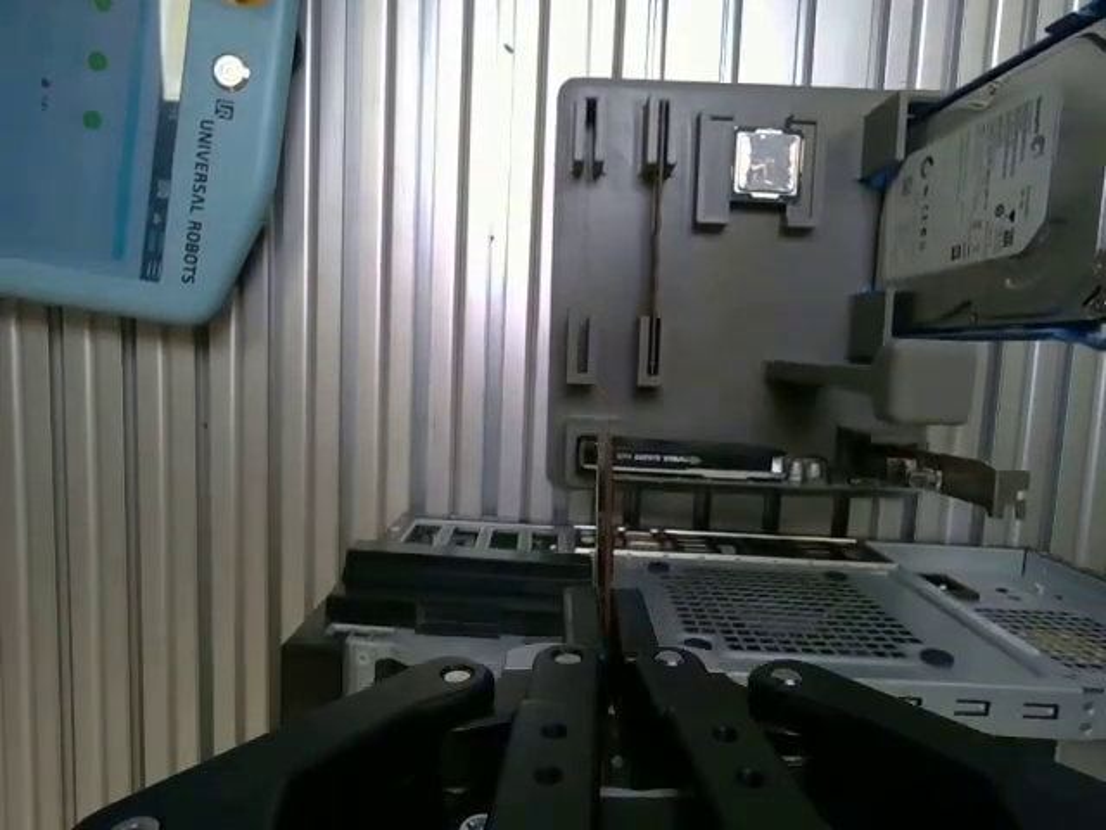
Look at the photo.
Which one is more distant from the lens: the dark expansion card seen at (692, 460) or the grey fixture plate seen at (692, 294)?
the grey fixture plate
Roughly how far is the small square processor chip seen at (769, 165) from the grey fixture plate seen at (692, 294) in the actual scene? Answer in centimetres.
around 7.5 centimetres
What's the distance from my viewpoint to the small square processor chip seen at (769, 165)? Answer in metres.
around 0.345 metres
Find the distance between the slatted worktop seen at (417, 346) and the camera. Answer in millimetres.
around 371 millimetres
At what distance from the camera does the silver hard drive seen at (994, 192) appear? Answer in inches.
around 10.6 inches
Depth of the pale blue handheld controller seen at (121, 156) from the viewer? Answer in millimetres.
around 332 millimetres
